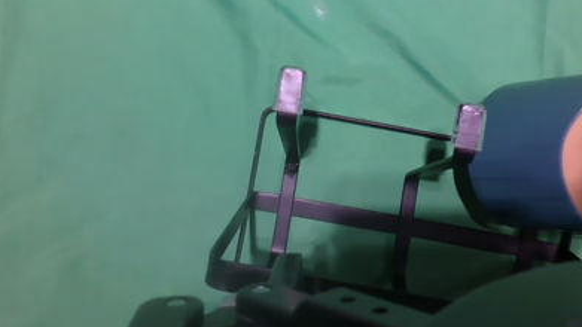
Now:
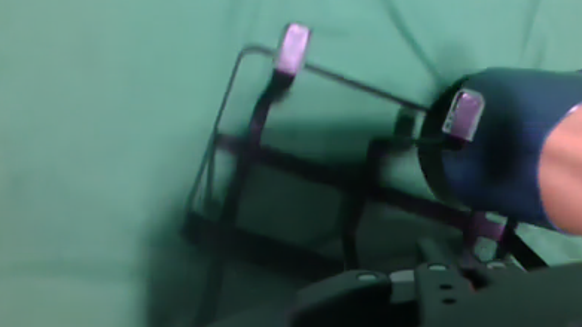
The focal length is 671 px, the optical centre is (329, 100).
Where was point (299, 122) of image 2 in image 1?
[336, 174]
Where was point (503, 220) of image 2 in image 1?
[557, 239]
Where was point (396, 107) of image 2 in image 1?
[423, 142]
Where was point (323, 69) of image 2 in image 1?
[346, 116]
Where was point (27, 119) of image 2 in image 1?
[76, 210]
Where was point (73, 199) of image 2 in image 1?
[128, 281]
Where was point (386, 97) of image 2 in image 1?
[410, 133]
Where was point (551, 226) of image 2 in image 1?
out of view
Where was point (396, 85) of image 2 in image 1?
[421, 121]
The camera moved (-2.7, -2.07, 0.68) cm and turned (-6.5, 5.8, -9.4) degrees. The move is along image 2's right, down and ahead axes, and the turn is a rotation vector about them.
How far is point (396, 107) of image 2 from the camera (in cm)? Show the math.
In image 1: (423, 142)
Lens distortion: small
Without the rotation = (423, 142) rotated by (6.5, -5.8, 9.4) degrees = (353, 75)
Parallax in x = 353 - 396 = -43 px
Pixels from centre = 353 - 329 = 24 px
Depth = (focal length * move right - pixels from centre * move ahead) / parallax = (671 * (-2.7) - 24 * 0.68) / (-43) = (-1811.7 - 16.32) / (-43) = -1828.02 / (-43) = 42.5 cm
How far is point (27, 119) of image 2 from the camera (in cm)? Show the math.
In image 1: (76, 210)
Lens distortion: small
Without the rotation = (76, 210) rotated by (6.5, -5.8, 9.4) degrees = (-11, 87)
Parallax in x = -11 - 27 = -38 px
Pixels from centre = -11 - 329 = -340 px
Depth = (focal length * move right - pixels from centre * move ahead) / parallax = (671 * (-2.7) - (-340) * 0.68) / (-38) = (-1811.7 - (-231.2)) / (-38) = -1580.5 / (-38) = 41.6 cm
